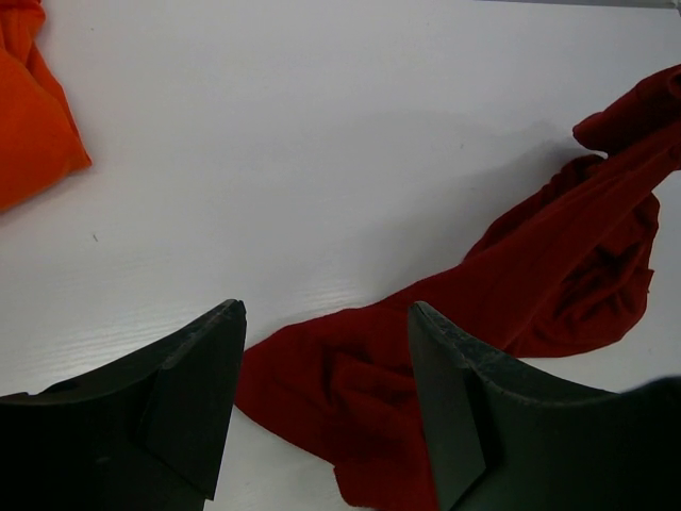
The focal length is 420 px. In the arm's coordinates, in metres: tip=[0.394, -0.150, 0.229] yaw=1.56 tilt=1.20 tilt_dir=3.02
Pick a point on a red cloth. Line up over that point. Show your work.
Red cloth: pixel (585, 286)
Going straight down, the gripper lands at: (268, 352)
Error right in the picture ≈ 0.316 m
Error up in the picture ≈ 0.068 m
Picture right, in the arm's axes = (cos(yaw), sin(yaw)) = (cos(1.56), sin(1.56)) = (0.011, 1.000)
Picture up, in the arm's axes = (-sin(yaw), cos(yaw)) = (-1.000, 0.011)
Move = error right × picture right + error up × picture up = 0.316 × (0.011, 1.000) + 0.068 × (-1.000, 0.011) = (-0.065, 0.317) m
Goal = tip + move = (0.394, -0.150) + (-0.065, 0.317) = (0.329, 0.167) m
Length of the move = √((-0.065)² + 0.317²) = 0.324 m
Lined up before moving (within 0.02 m)? 0.324 ≥ 0.02, so no
